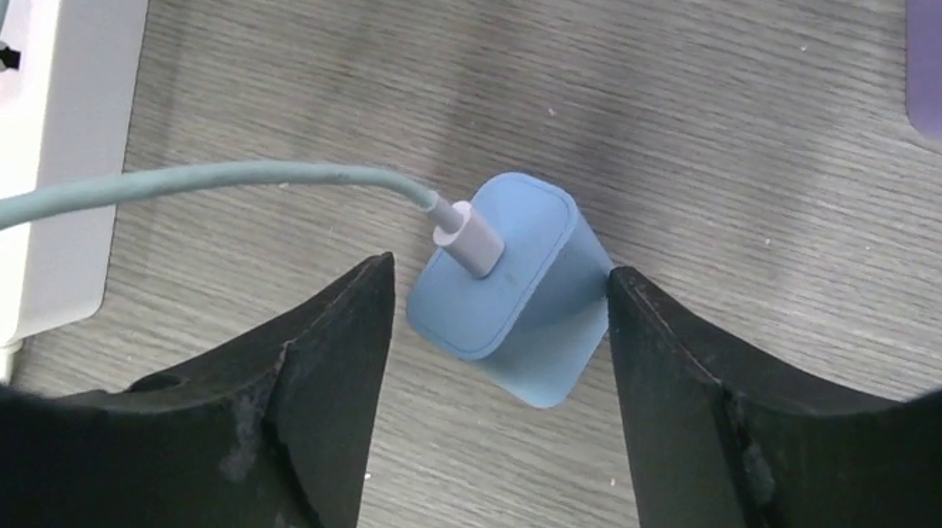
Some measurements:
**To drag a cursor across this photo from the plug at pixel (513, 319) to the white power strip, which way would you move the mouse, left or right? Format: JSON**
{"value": "left"}

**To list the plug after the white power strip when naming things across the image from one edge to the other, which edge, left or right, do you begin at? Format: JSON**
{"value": "left"}

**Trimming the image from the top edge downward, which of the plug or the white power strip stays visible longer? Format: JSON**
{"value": "the plug"}

